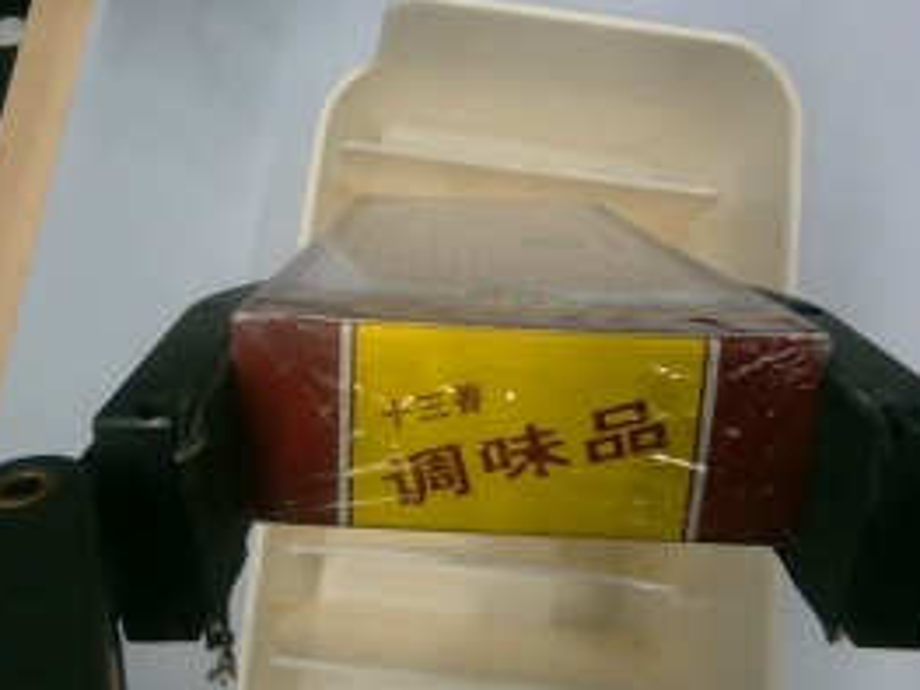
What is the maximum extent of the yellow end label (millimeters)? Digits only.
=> 33
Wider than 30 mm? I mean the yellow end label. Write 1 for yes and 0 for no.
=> 0
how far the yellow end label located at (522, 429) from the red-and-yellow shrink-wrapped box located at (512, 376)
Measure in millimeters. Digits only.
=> 5
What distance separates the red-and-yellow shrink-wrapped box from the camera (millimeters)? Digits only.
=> 70
